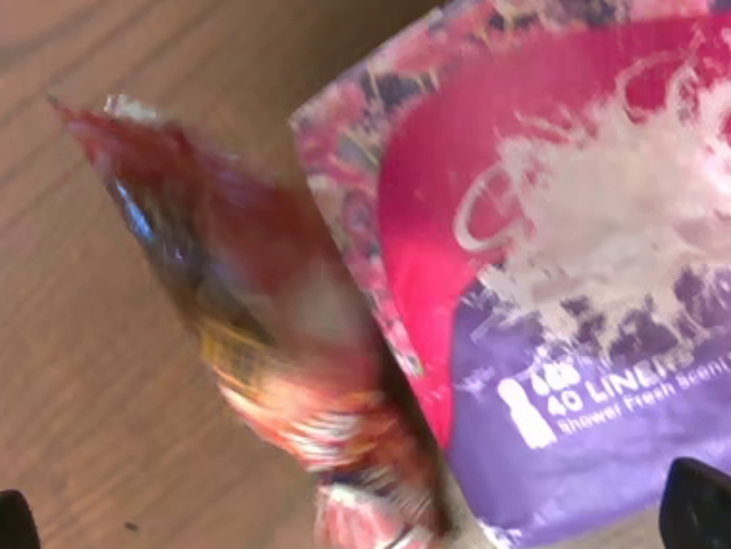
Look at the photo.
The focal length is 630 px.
Q1. What's the depth of the spot at pixel (x=318, y=162) in this frame? Answer in cm.
A1. 15 cm

Q2. camera to the spot at pixel (x=560, y=496) distance pls
Answer in cm.
A2. 14 cm

Q3. The spot at pixel (x=408, y=104) — depth? Answer in cm.
A3. 14 cm

